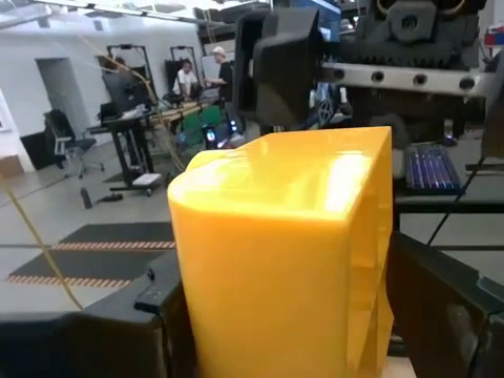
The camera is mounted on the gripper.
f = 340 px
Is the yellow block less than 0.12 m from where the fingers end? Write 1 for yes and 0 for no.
1
